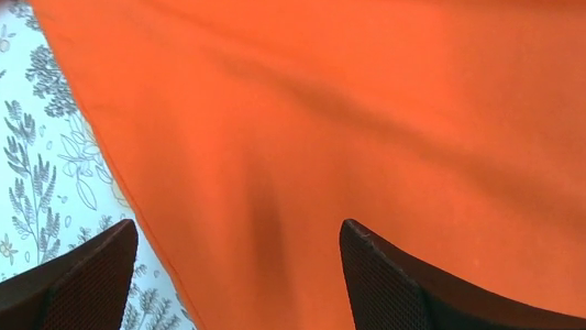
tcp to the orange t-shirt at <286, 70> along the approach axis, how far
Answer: 10.3 centimetres ahead.
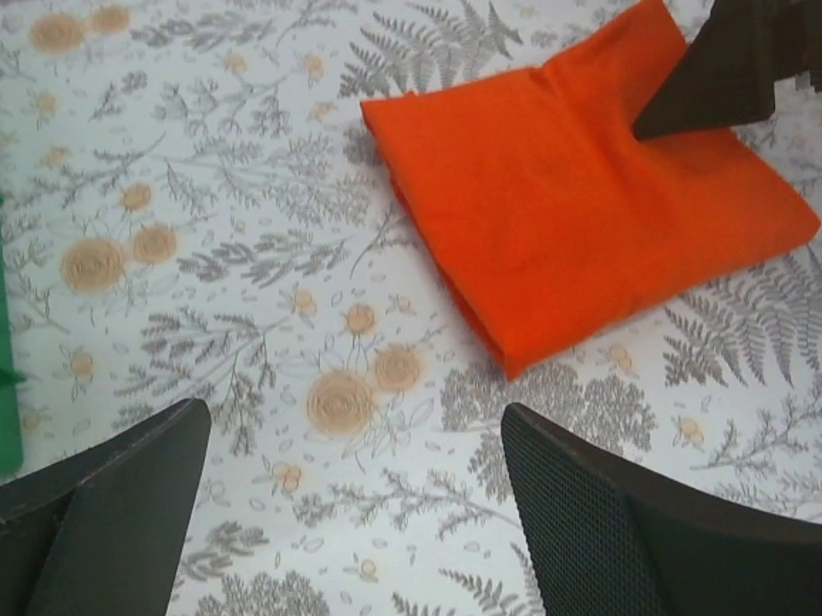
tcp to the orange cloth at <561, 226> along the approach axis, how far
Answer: 20.0 centimetres ahead.
